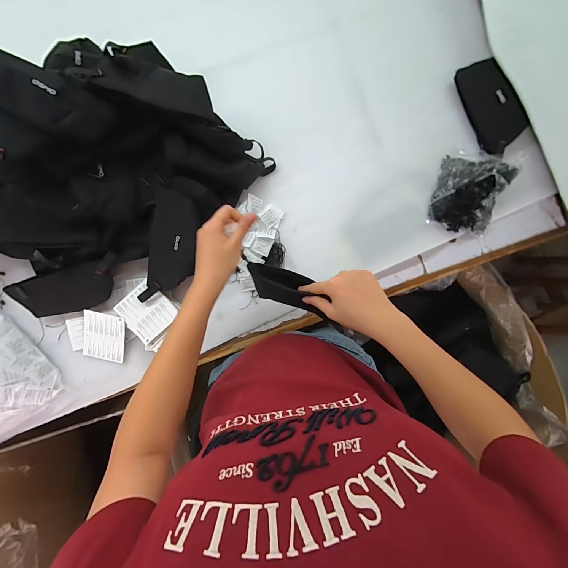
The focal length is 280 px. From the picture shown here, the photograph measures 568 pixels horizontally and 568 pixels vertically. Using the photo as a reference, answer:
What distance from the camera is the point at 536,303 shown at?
3.935 ft

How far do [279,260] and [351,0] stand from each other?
596mm

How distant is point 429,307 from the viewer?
88.0cm

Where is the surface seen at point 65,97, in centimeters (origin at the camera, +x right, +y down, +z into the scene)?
(-33.2, -28.3, 41.9)

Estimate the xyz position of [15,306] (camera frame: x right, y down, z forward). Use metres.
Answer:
(-0.567, 0.048, 0.580)

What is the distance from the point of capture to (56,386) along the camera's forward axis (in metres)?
0.559

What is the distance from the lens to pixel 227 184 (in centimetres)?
55.2

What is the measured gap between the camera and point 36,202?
18.59 inches

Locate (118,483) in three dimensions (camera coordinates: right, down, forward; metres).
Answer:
(-0.169, 0.204, 0.281)

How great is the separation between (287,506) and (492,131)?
0.749m

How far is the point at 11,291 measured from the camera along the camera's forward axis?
511 millimetres

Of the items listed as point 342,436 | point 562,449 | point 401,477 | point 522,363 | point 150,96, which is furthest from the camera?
point 562,449

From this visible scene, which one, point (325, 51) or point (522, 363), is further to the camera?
point (522, 363)

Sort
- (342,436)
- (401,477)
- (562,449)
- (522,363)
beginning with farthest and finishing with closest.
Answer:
(562,449), (522,363), (342,436), (401,477)

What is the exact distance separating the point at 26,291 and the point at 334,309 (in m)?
0.563

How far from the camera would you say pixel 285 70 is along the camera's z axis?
2.237 feet

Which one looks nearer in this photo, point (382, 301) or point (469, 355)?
point (382, 301)

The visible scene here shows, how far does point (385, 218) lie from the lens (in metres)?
0.608

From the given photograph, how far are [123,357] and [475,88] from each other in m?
0.925

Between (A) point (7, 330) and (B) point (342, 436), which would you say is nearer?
(B) point (342, 436)

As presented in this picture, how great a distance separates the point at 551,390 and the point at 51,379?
4.058 ft

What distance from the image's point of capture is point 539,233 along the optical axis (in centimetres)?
60.0

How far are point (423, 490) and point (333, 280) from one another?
241mm
